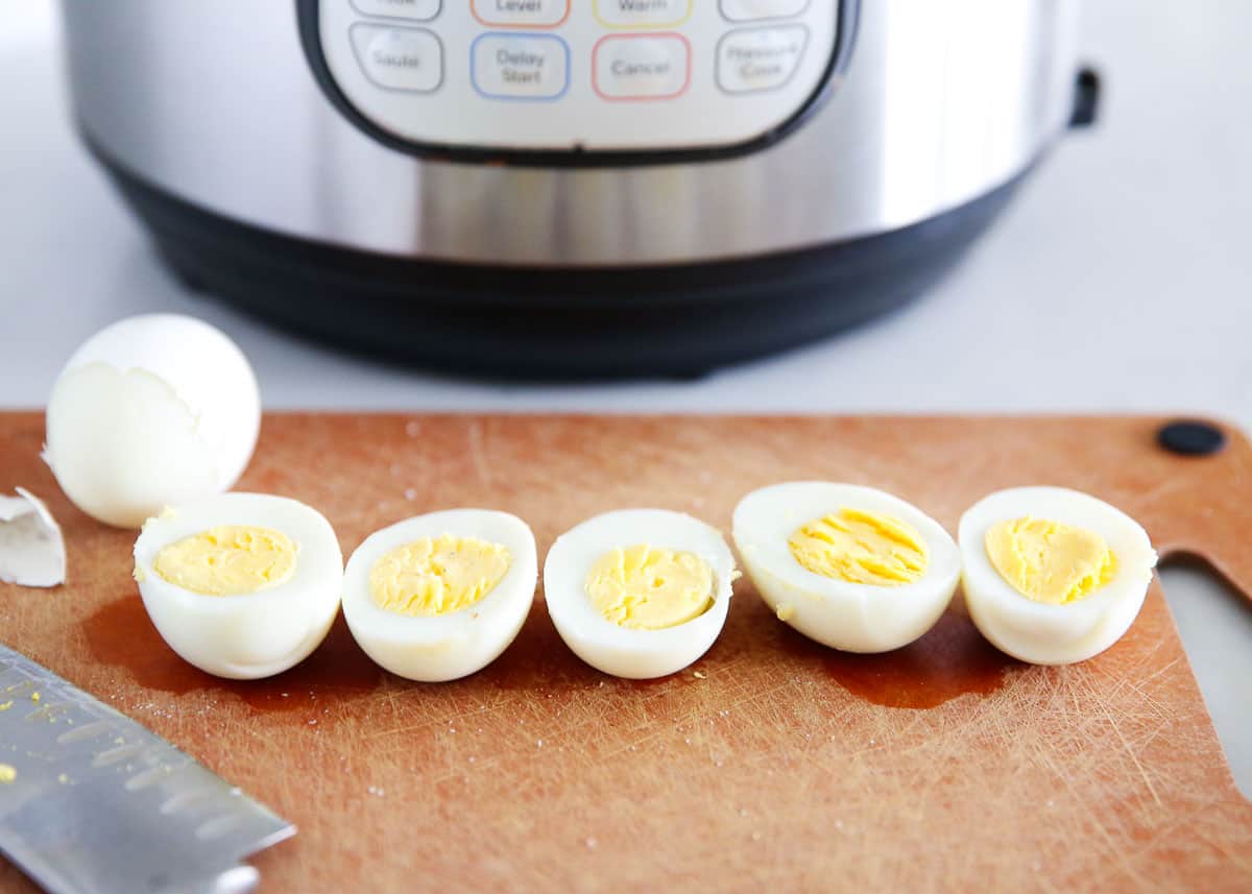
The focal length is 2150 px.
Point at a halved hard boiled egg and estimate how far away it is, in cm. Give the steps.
Position in the image: (845, 563)
Edges: (735, 521), (950, 599)
Apparent size = sqrt((950 - 735)^2 + (599 - 521)^2) = 229 px
Real size: about 5.5 cm
Distance = focal length * real size / apparent size = 2150 * 5.5 / 229 = 51.6 cm
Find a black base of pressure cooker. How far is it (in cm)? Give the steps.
Position in the image: (552, 295)
Edges: (170, 264), (946, 270)
Apparent size = sqrt((946 - 170)^2 + (270 - 264)^2) = 776 px
Real size: about 21.4 cm
Distance = focal length * real size / apparent size = 2150 * 21.4 / 776 = 59.3 cm
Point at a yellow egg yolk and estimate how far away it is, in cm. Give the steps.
Position in the image: (230, 560)
Edges: (152, 566), (296, 555)
Apparent size = sqrt((296 - 152)^2 + (566 - 555)^2) = 144 px
Real size: about 3.4 cm
Distance = focal length * real size / apparent size = 2150 * 3.4 / 144 = 50.8 cm
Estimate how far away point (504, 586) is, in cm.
50.3
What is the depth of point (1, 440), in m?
0.595
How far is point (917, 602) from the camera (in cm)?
50.0
